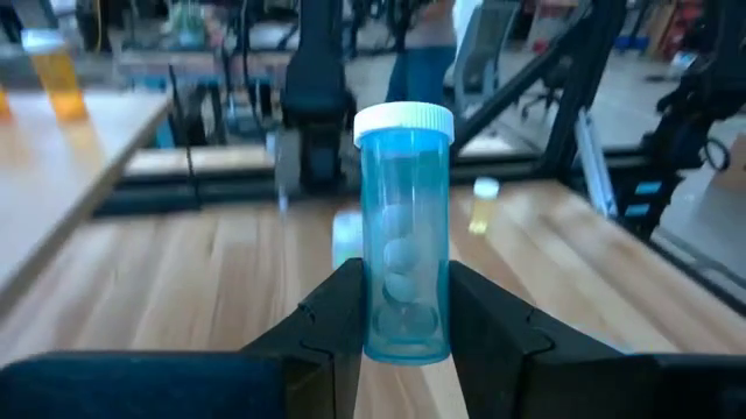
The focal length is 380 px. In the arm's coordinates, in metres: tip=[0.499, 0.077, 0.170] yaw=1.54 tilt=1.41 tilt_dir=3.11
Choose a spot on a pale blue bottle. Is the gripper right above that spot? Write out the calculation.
Pale blue bottle: pixel (403, 233)
Where the gripper would land: (410, 278)
Offset right in the image ≈ -0.004 m
Offset up in the image ≈ -0.009 m, ignoring height (the point only appears above the landing spot because of the viewpoint)
Image right, in the arm's axes = (cos(yaw), sin(yaw)) = (cos(1.54), sin(1.54)) = (0.031, 1.000)
Image up, in the arm's axes = (-sin(yaw), cos(yaw)) = (-1.000, 0.031)
Move = offset right × image right + offset up × image up = -0.004 × (0.031, 1.000) + (-0.009) × (-1.000, 0.031) = (0.009, -0.004) m
New position = tip + move = (0.499, 0.077) + (0.009, -0.004) = (0.508, 0.073) m
Length of the move = √(0.009² + (-0.004)²) = 0.010 m
Lined up (within 0.02 m)? 0.010 < 0.02, so yes
